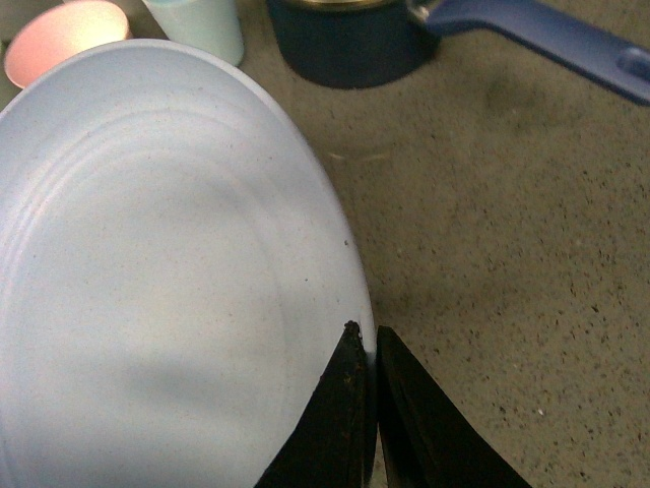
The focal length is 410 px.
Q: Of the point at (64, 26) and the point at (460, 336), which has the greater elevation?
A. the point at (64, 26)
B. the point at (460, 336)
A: A. the point at (64, 26)
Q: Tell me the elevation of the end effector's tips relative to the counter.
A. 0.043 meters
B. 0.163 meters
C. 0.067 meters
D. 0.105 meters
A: B. 0.163 meters
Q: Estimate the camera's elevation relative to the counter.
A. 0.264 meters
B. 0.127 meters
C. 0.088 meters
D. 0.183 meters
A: A. 0.264 meters
